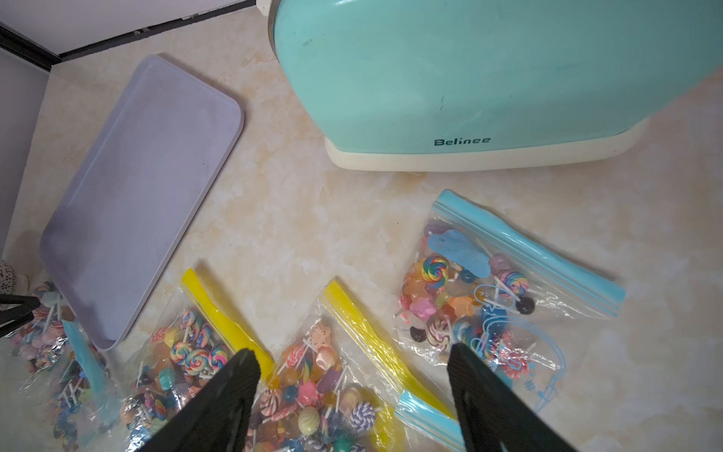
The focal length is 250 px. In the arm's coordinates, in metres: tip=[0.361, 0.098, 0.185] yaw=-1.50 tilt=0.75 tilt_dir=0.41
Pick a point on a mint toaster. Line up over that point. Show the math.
Mint toaster: pixel (469, 70)
Going straight down, the gripper lands at: (403, 316)
Offset right in the picture ≈ 0.057 m
Offset up in the picture ≈ 0.135 m
Picture right, in the arm's axes = (cos(yaw), sin(yaw)) = (cos(-1.50), sin(-1.50)) = (0.071, -0.997)
Picture up, in the arm's axes = (-sin(yaw), cos(yaw)) = (0.997, 0.071)
Move = offset right * picture right + offset up * picture up = 0.057 * (0.071, -0.997) + 0.135 * (0.997, 0.071) = (0.139, -0.047) m
Goal = tip + move = (0.361, 0.098) + (0.139, -0.047) = (0.500, 0.051) m
Distance to move = sqrt(0.139^2 + (-0.047)^2) = 0.147 m
Already lined up (within 0.02 m)? 0.147 >= 0.02, so no
